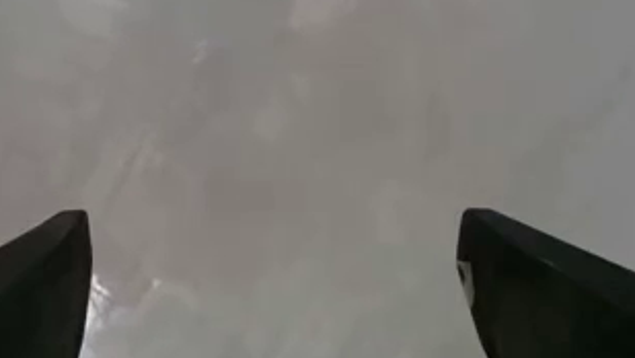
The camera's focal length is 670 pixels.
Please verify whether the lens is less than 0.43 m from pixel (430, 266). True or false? true
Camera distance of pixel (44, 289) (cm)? 8.2 cm
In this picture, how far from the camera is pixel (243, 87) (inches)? 9.9 in
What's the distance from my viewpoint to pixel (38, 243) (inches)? 3.5 in
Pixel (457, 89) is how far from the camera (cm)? 26.3 cm
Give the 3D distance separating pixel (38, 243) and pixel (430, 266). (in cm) 16.8 cm
